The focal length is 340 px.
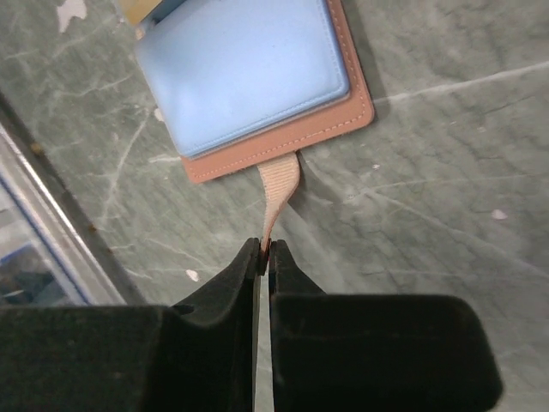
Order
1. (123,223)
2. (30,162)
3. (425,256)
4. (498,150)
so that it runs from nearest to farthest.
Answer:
1. (498,150)
2. (425,256)
3. (123,223)
4. (30,162)

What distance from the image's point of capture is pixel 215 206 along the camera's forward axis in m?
0.194

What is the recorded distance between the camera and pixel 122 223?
0.821 feet

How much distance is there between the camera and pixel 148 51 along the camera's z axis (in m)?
0.156

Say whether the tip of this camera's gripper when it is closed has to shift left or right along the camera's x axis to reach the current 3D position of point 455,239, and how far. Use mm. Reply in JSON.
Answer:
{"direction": "right", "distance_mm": 73}

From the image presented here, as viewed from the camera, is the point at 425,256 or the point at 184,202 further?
the point at 184,202

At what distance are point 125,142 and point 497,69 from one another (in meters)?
0.200

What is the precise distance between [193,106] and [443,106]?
4.13 inches

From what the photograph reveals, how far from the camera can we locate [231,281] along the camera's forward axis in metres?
0.095

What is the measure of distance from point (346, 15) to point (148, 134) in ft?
0.431

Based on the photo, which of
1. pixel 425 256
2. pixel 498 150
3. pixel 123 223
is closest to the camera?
pixel 498 150

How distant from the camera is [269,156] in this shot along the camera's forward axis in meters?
0.152

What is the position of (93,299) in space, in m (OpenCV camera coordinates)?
(-0.181, 0.093, 0.324)

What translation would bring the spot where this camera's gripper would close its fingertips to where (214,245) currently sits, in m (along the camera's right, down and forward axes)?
(-0.038, 0.009, 0.058)

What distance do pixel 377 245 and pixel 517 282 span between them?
5.4cm

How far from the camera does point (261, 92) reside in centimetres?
13.6

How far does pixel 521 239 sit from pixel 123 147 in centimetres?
21.7

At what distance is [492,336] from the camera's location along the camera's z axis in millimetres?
141

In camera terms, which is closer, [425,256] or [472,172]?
[472,172]

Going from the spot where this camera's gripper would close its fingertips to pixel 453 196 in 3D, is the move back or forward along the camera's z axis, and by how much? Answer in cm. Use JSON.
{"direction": "back", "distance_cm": 2.1}

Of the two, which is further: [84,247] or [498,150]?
[84,247]

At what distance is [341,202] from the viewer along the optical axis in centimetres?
15.3

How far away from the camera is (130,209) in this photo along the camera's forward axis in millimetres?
238

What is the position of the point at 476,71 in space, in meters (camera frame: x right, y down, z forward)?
(0.065, -0.044, 0.111)

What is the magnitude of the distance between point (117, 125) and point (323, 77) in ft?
0.486

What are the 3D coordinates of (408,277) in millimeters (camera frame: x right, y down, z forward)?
(57, 33, 151)

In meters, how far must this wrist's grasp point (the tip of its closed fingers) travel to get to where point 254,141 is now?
0.046
